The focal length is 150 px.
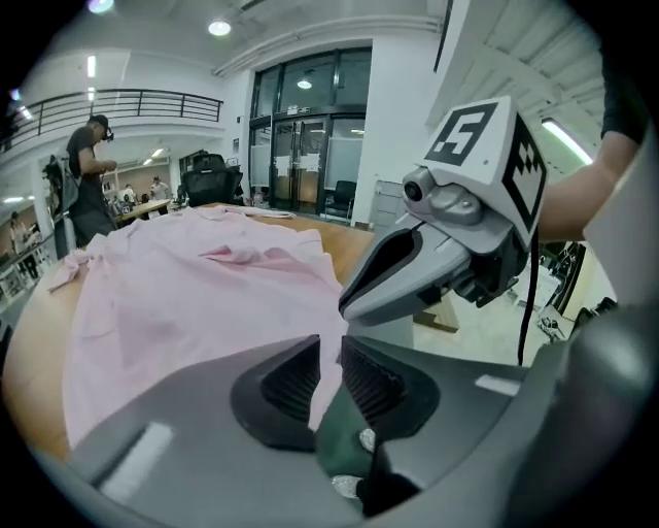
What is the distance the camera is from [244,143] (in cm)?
363.0

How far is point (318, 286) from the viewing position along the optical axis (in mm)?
233

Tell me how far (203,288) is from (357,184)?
3.35m

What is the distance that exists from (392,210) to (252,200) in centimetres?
370.7

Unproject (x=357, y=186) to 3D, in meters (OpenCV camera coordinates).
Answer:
(0.629, -1.555, 3.022)

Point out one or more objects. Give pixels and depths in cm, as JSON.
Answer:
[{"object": "shirt", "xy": [186, 290], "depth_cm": 17.8}]

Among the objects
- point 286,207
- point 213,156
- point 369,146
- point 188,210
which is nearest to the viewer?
point 188,210

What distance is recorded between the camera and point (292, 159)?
3.61m

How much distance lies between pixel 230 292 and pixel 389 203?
3230 millimetres

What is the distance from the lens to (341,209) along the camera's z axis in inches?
132.91

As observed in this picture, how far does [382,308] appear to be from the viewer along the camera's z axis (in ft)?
0.32

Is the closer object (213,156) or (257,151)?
(213,156)

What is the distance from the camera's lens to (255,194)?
4.28 meters

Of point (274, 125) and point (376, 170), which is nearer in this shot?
point (376, 170)

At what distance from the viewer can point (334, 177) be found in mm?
3477

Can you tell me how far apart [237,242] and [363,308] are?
337 mm

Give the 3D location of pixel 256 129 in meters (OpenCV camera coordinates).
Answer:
(-2.140, -3.983, 3.625)

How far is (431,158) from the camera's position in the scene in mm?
93
